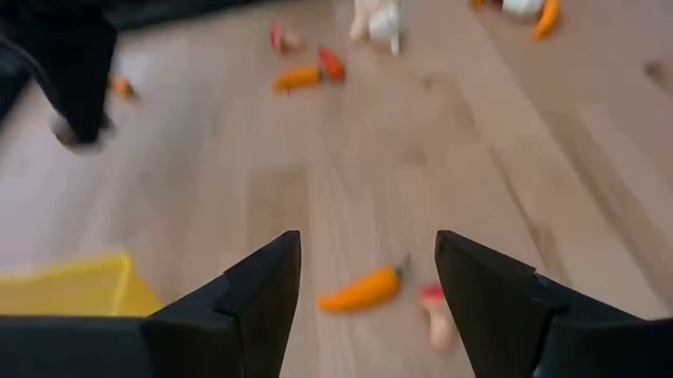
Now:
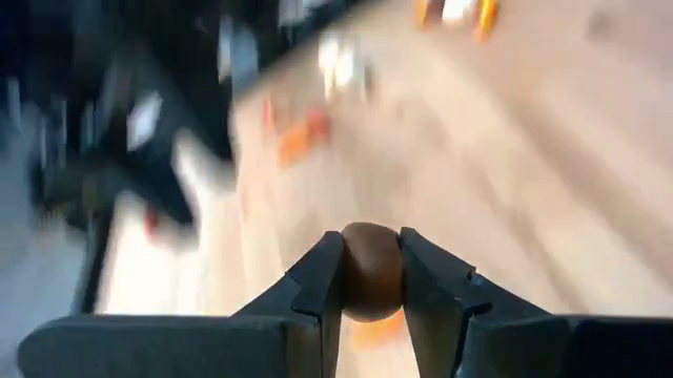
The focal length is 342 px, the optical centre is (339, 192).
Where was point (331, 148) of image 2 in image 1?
[342, 93]
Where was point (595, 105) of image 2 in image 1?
[642, 141]
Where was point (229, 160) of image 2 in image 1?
moved
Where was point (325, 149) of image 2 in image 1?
[334, 92]
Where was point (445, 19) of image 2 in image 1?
[502, 7]
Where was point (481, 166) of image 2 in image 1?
[509, 163]
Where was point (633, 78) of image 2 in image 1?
out of view
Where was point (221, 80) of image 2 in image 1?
moved
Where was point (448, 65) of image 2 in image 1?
[495, 53]
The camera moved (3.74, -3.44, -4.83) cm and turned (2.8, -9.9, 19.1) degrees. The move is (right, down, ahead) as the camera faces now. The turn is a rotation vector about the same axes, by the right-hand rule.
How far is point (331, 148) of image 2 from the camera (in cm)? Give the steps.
Same point in image 1: (342, 93)
Lens distortion: small
Without the rotation = (342, 93) rotated by (-2.8, 9.9, -19.1) degrees = (370, 105)
Disparity in y = 105 - 148 = -43 px
Pixels from centre = 105 - 192 = -87 px
Depth = (focal length × move down - pixels from centre × move ahead) / disparity = (342 × (-3.44) - (-87) × (-4.83)) / (-43) = (-1176.48 - 420.21) / (-43) = -1596.69 / (-43) = 37.1 cm
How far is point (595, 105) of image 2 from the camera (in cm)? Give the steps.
Same point in image 1: (642, 141)
Lens distortion: small
Without the rotation = (642, 141) rotated by (-2.8, 9.9, -19.1) degrees = (721, 26)
Disparity in x = 721 - 595 = 126 px
Pixels from centre = 721 - 339 = 382 px
Depth = (focal length × move right - pixels from centre × move ahead) / disparity = (342 × 3.74 - 382 × (-4.83)) / 126 = (1279.08 - (-1845.06)) / 126 = 3124.14 / 126 = 24.8 cm
